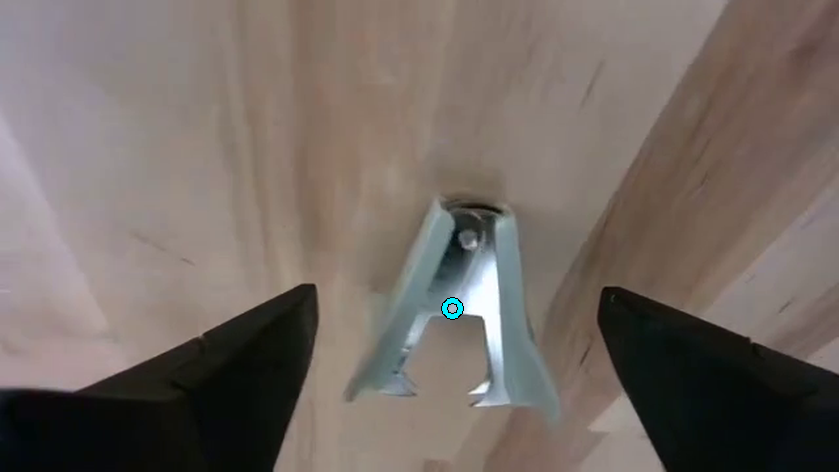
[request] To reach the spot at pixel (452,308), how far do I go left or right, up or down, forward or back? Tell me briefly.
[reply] The spot at pixel (452,308) is 0.3 cm left, 0.7 cm up and 0.9 cm back.
